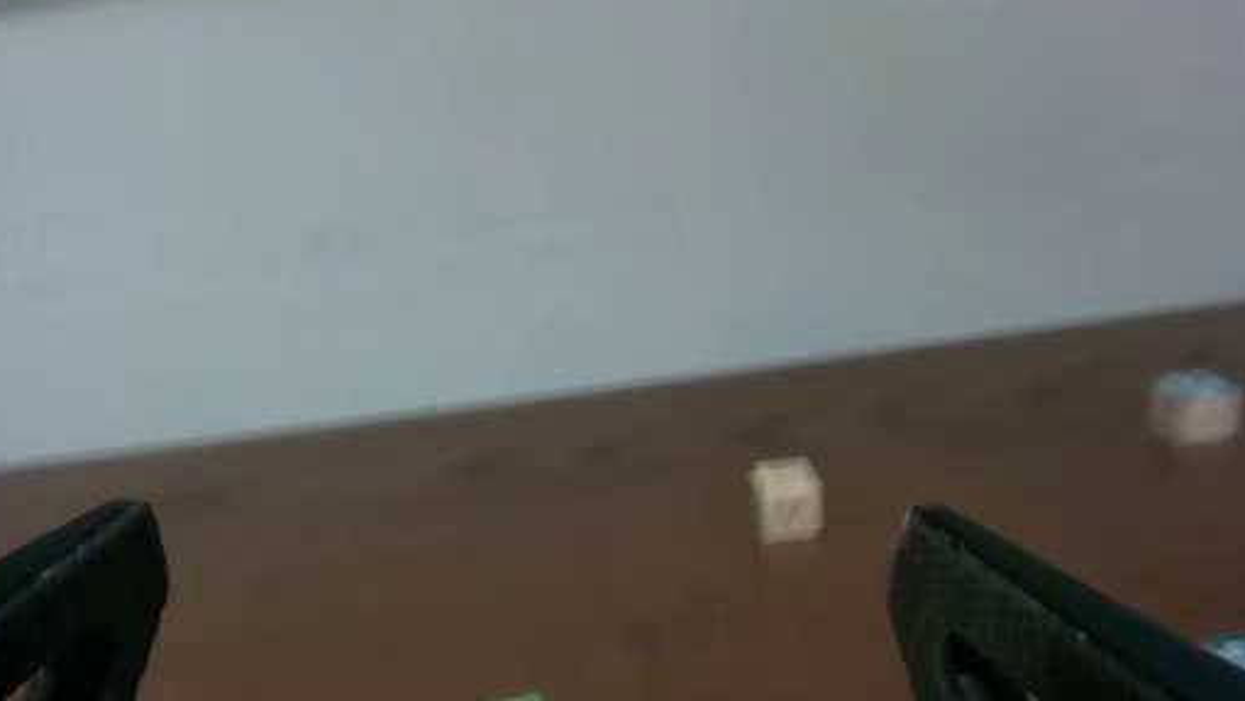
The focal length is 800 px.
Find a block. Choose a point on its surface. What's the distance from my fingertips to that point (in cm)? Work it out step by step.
Where the fingertips would meet: at (513, 543), depth ≈ 9.5 cm
Block: at (784, 479), depth ≈ 44.4 cm
Forward = object depth − fingertip depth = 44.4 − 9.5 = 34.9 cm
Right of the fingertips ≈ 14.9 cm
Down from the fingertips ≈ 8.9 cm
Total distance = √(forward² + right² + down²) = √(34.9² + 14.9² + 8.9²) = 39.0 cm
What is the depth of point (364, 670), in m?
0.39
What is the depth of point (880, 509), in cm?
45.8
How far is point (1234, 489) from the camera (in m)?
0.43
